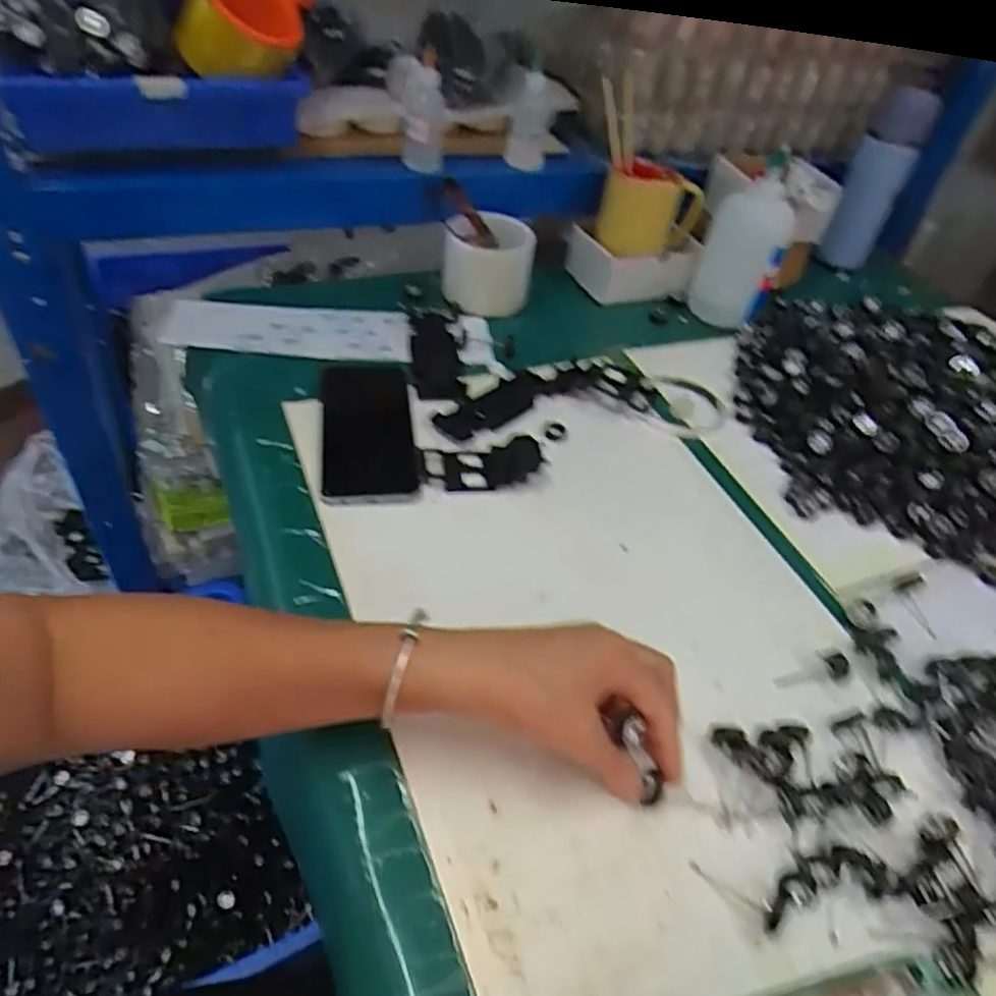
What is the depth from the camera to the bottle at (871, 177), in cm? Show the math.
Edges: (921, 87), (831, 268)
Physical size parallel to the image plane ≈ 24.6 cm
Size in the image = sqrt((921 - 831)^2 + (268 - 87)^2) = 202 px
Focal length ≈ 690 px
Distance from the camera = focal length * physical size / size in the image = 690 * 24.6 / 202 = 84.0 cm
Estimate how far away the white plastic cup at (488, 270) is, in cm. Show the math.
Edges: (488, 211), (488, 318)
Physical size parallel to the image plane ≈ 10.9 cm
Size in the image = 318 - 211 = 107 px
Distance from the camera = focal length * physical size / size in the image = 690 * 10.9 / 107 = 70.3 cm
